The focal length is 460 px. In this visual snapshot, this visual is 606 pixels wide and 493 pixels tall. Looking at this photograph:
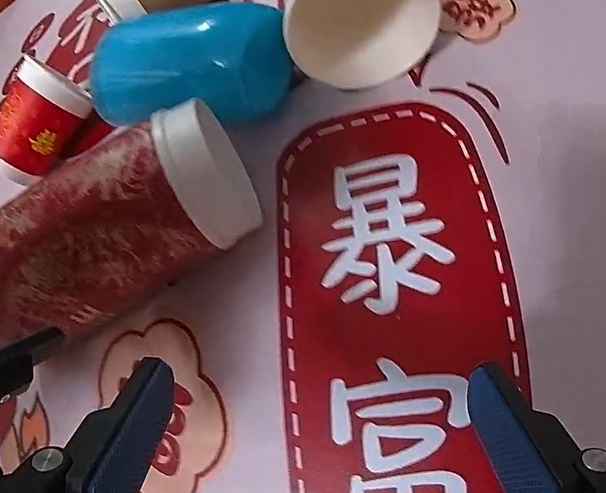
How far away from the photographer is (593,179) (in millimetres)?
165

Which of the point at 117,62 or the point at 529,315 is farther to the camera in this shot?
the point at 117,62

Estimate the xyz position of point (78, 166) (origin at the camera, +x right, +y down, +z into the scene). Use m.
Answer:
(-0.095, -0.034, 0.174)

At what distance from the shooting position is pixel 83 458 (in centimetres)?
7.6

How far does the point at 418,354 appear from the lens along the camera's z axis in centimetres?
16.8

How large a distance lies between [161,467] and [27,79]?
0.256 m

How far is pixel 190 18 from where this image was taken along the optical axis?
206mm

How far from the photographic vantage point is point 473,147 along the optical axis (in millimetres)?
191

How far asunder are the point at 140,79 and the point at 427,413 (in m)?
0.206

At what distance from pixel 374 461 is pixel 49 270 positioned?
5.98 inches

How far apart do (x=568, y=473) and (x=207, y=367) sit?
0.162 metres

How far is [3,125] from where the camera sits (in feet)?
0.854

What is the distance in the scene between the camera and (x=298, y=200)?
21.4cm

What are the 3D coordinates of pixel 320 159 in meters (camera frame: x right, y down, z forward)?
(0.008, -0.042, 0.217)

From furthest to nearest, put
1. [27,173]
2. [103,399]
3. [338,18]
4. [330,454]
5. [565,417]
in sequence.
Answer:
[27,173] → [103,399] → [338,18] → [330,454] → [565,417]

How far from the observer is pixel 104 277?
0.175 m

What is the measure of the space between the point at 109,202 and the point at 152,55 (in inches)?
3.61

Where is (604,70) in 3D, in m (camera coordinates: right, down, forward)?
(0.149, -0.088, 0.178)

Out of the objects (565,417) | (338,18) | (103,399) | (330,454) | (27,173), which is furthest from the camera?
(27,173)

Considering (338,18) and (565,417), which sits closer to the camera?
(565,417)

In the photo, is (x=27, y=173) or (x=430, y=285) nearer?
(x=430, y=285)

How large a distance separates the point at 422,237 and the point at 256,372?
91 mm

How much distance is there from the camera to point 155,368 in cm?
10.8
